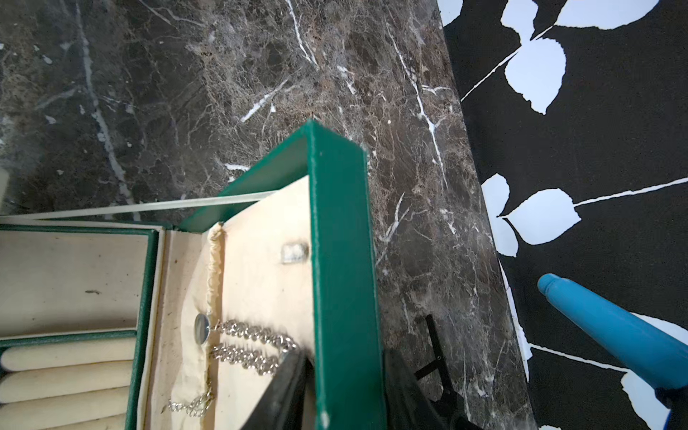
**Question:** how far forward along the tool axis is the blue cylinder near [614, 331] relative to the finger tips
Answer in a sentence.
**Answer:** I'd say 6.6 centimetres.

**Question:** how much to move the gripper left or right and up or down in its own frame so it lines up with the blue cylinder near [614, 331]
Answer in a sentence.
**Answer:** Shift 20.4 centimetres right and 6.2 centimetres down.

